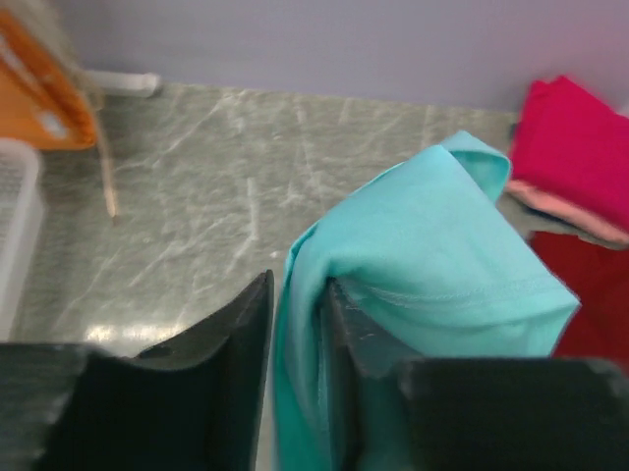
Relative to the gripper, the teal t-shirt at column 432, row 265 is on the right.
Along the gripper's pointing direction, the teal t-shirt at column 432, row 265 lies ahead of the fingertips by 0.009 m.
